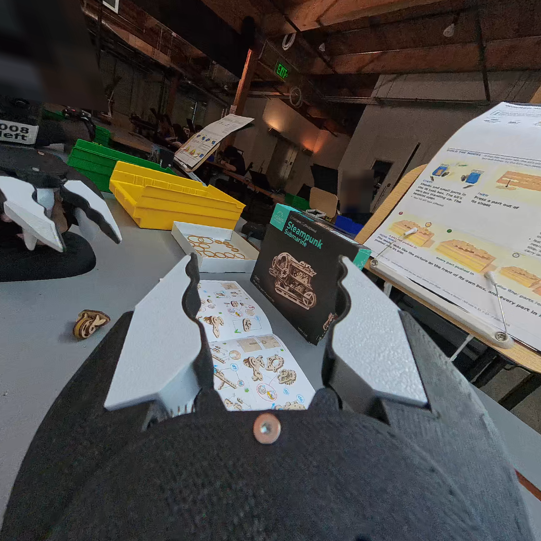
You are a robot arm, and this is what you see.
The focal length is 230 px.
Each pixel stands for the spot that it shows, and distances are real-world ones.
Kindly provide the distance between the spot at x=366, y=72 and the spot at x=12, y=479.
Roughly 591 centimetres.
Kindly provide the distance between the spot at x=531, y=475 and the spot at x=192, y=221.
Roughly 73 centimetres.
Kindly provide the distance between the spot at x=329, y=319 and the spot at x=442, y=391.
Roughly 29 centimetres.
